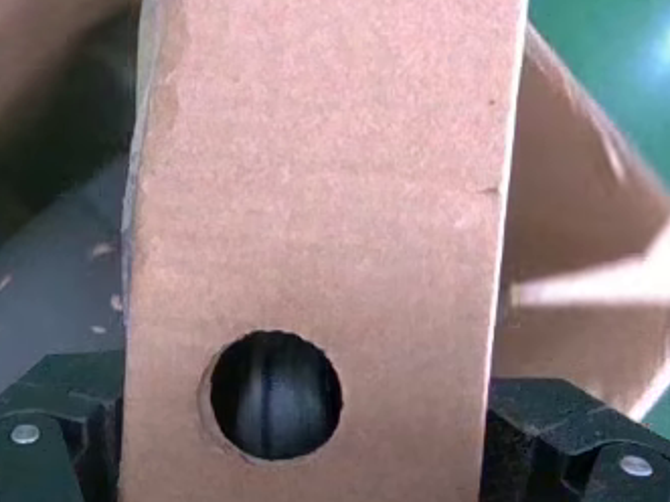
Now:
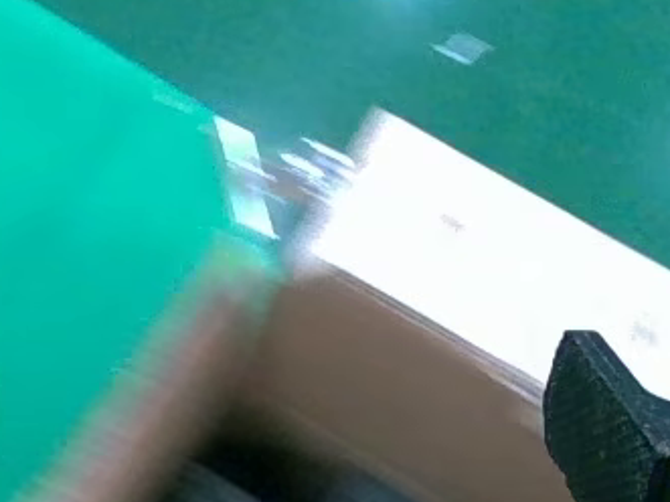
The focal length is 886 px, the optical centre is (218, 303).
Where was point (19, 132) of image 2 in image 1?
out of view
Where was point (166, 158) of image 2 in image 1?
out of view
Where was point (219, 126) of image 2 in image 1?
out of view
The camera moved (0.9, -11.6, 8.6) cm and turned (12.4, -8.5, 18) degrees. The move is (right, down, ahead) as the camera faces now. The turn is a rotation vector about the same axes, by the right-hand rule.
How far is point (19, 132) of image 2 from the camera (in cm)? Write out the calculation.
In image 1: out of view, so can't triangulate
Estimated depth ≈ 53.2 cm
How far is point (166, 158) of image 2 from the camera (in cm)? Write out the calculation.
In image 1: out of view, so can't triangulate
Estimated depth ≈ 52.9 cm
